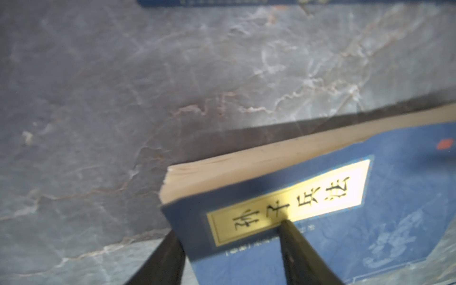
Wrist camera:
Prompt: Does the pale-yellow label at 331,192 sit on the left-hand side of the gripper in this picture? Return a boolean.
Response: false

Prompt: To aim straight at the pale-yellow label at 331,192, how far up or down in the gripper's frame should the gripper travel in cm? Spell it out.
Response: up by three centimetres

